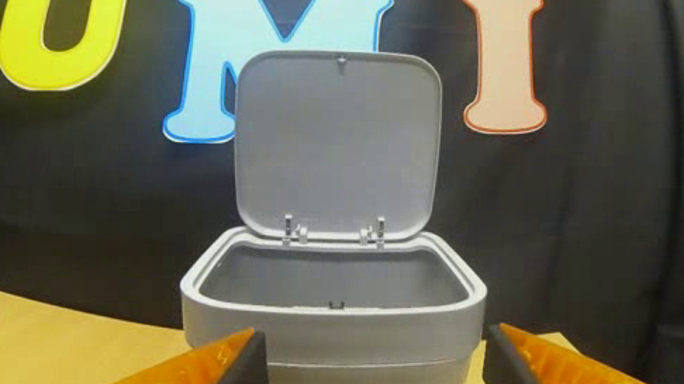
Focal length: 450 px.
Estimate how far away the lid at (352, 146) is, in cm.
43.0
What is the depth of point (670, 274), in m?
0.731
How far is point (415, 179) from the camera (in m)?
0.440
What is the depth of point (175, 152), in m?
0.641
